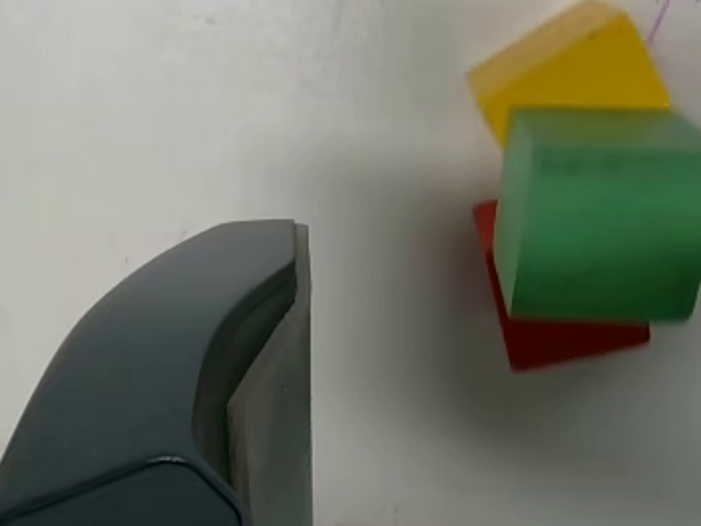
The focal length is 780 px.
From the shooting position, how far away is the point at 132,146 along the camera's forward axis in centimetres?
25.3

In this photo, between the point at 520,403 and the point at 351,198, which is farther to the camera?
the point at 520,403

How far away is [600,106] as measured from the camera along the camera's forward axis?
0.693 ft

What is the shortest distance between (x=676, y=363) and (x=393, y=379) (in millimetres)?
98

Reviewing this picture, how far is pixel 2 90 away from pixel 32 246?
0.178ft

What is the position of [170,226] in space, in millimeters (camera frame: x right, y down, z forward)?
(-62, -13, 265)

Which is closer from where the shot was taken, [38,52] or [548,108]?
[548,108]

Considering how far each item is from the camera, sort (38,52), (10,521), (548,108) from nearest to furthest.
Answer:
(10,521)
(548,108)
(38,52)

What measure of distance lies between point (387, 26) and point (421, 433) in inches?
5.79

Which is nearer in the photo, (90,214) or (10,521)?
(10,521)

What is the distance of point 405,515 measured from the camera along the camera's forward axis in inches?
12.33

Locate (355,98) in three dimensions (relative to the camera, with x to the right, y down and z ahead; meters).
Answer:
(0.001, -0.050, 0.244)

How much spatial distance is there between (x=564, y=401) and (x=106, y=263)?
0.564 feet

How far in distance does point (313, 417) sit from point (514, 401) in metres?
0.075

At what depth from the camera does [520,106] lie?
0.694ft

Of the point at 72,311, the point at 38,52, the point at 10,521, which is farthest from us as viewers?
the point at 72,311

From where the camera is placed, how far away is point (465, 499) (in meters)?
0.308

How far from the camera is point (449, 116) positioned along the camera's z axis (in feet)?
0.806

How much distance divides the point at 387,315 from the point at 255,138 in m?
0.076

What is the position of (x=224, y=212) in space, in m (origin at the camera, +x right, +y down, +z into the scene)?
(-0.043, -0.017, 0.262)

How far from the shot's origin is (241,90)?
245 mm

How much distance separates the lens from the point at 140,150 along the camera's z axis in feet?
0.834

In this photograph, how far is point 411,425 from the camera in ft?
0.962
